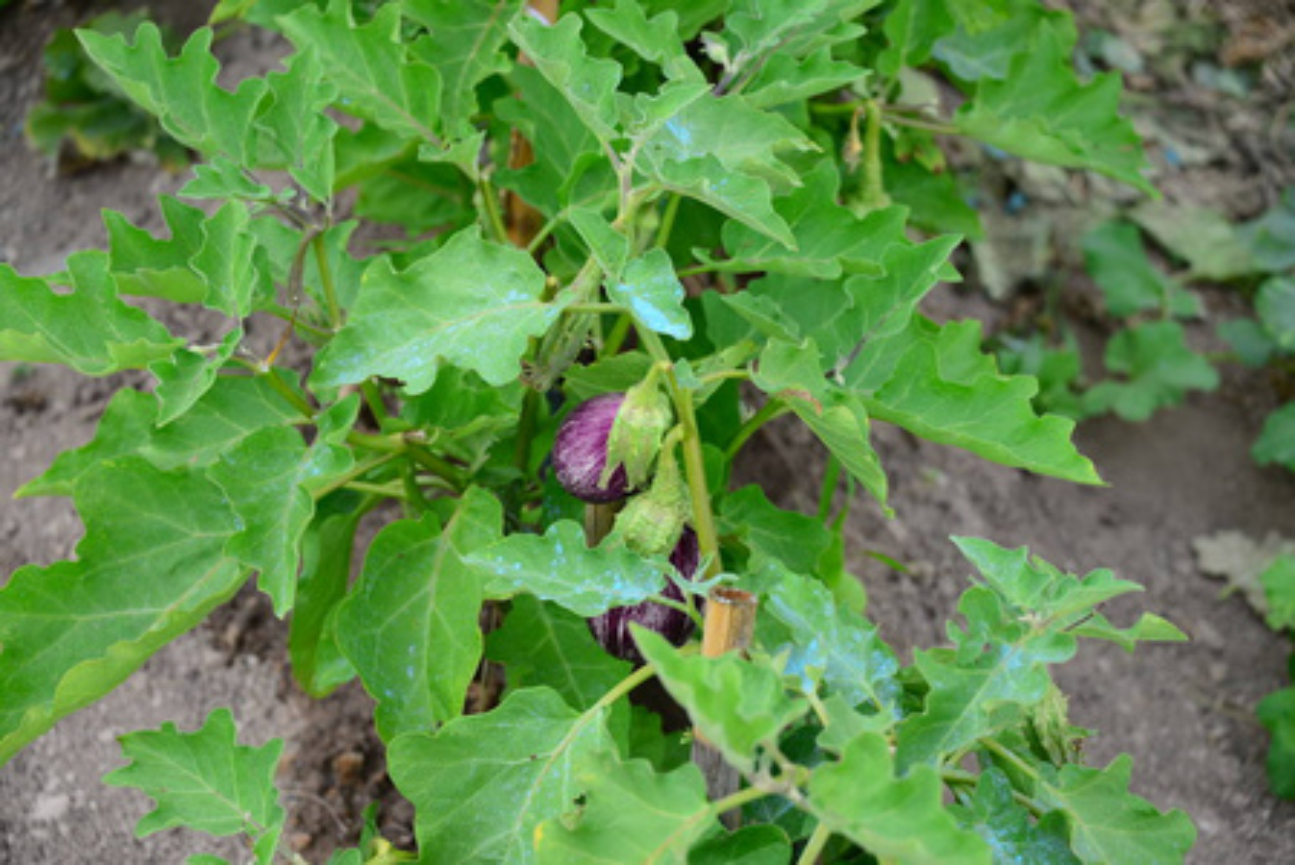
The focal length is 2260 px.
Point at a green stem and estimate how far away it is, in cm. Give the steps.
Location: (687, 454)
Endpoints: (638, 321), (719, 572)
Size in the image = sqrt((719 - 638)^2 + (572 - 321)^2) = 264 px
Real size: about 13.5 cm
Distance = focal length * real size / size in the image = 2260 * 13.5 / 264 = 115.6 cm
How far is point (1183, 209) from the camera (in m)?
2.23
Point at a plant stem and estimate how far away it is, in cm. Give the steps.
Location: (872, 160)
Endpoints: (872, 99), (875, 209)
Size in the image = sqrt((875 - 872)^2 + (209 - 99)^2) = 110 px
Real size: about 7.2 cm
Distance = focal length * real size / size in the image = 2260 * 7.2 / 110 = 147.9 cm
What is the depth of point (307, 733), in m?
1.48
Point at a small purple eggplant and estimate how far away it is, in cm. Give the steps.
Location: (650, 609)
Endpoints: (610, 653), (699, 546)
Size in the image = sqrt((699 - 610)^2 + (653 - 546)^2) = 139 px
Real size: about 7.4 cm
Distance = focal length * real size / size in the image = 2260 * 7.4 / 139 = 120.3 cm
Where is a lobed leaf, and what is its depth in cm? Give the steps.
Location: (206, 782)
Endpoints: (122, 751), (286, 814)
Size in the image = sqrt((286 - 122)^2 + (814 - 751)^2) = 176 px
Real size: about 9.0 cm
Distance = focal length * real size / size in the image = 2260 * 9.0 / 176 = 115.6 cm
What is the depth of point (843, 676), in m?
1.09
